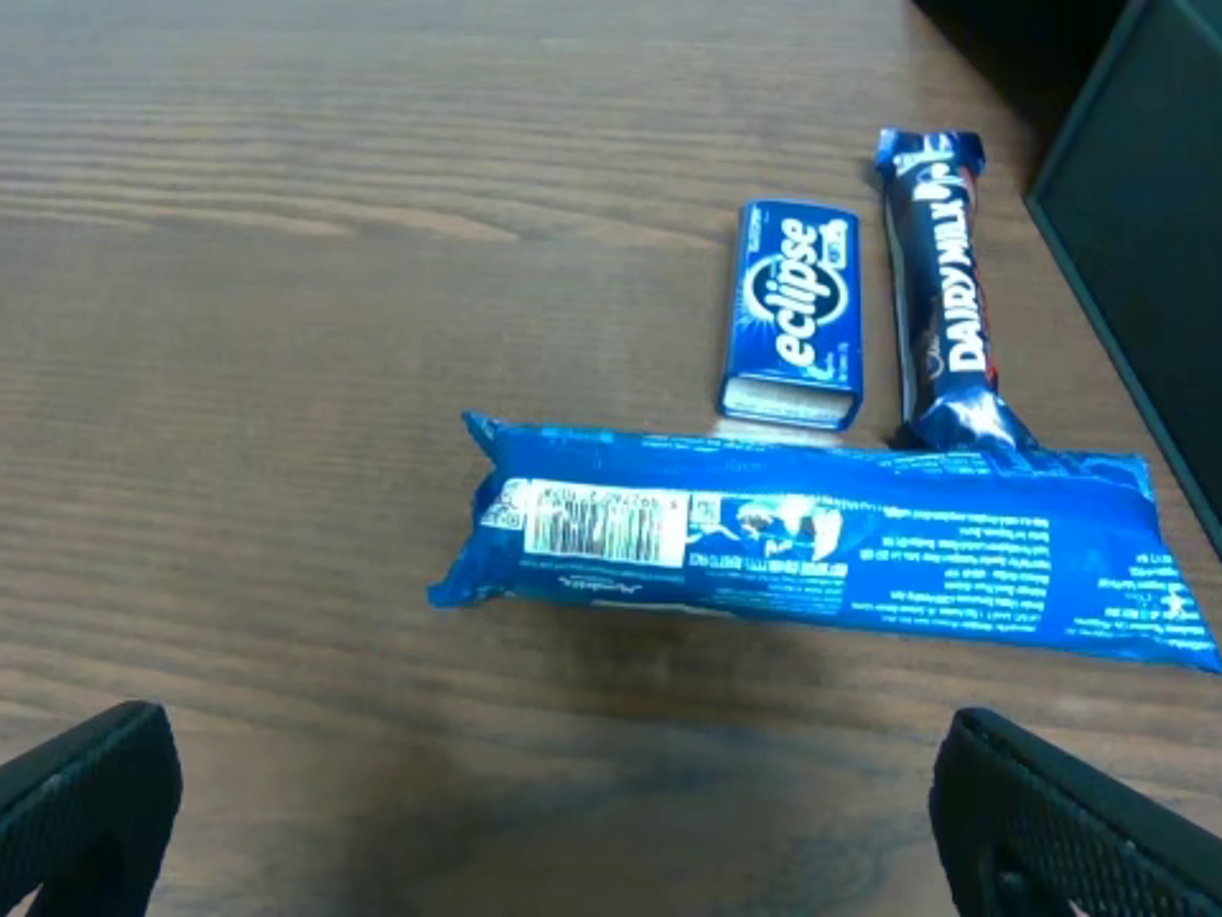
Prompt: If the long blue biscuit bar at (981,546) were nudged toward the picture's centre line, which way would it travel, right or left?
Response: left

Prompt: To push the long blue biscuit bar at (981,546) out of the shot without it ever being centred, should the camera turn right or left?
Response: left

